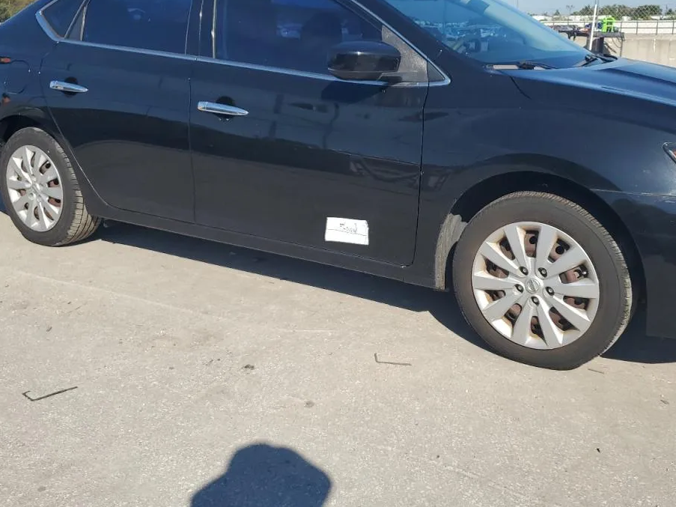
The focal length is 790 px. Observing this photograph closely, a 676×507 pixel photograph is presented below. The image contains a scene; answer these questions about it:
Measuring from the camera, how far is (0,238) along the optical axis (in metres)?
5.44

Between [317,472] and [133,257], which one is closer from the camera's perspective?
[317,472]

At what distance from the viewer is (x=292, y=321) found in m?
3.99

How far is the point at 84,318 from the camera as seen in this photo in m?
4.10

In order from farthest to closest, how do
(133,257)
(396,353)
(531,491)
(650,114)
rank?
(133,257), (396,353), (650,114), (531,491)

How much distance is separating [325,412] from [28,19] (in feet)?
10.9

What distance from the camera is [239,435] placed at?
117 inches

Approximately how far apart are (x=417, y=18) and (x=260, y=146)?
3.20ft

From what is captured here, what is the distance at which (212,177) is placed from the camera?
4129mm

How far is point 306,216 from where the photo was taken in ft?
12.7

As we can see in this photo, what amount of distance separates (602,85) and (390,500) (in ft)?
6.39

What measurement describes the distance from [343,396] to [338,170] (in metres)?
1.06

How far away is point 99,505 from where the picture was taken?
262 cm

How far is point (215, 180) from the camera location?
412 centimetres

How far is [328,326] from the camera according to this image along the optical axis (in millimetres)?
3916

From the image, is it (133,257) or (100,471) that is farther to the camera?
(133,257)

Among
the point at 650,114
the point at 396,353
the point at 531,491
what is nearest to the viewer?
the point at 531,491

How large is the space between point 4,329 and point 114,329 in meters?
0.53

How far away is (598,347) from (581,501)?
0.86 m

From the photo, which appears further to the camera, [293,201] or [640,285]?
[293,201]

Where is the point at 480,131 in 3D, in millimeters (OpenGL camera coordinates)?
(605, 519, -3332)

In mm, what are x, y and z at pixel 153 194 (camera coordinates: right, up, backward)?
(-1007, 327, -4431)

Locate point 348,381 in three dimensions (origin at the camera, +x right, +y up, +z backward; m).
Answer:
(0.05, -0.54, -3.37)
